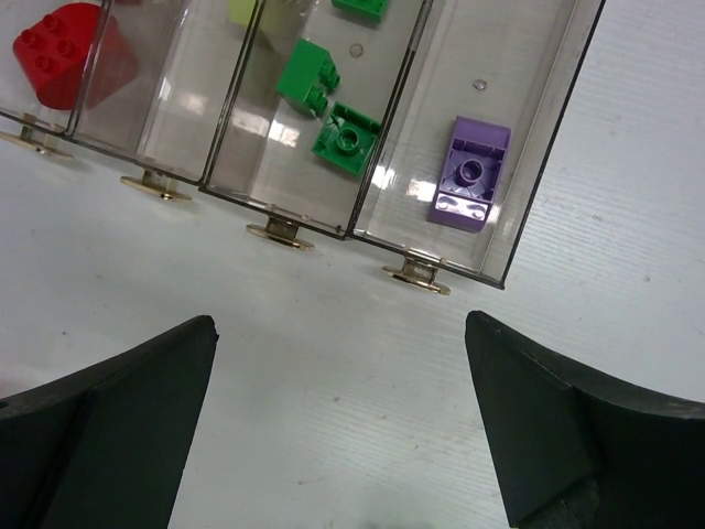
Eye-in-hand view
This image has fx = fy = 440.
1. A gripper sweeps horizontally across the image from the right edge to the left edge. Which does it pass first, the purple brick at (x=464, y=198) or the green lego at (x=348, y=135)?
The purple brick
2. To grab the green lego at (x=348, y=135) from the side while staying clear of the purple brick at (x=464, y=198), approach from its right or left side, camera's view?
Left
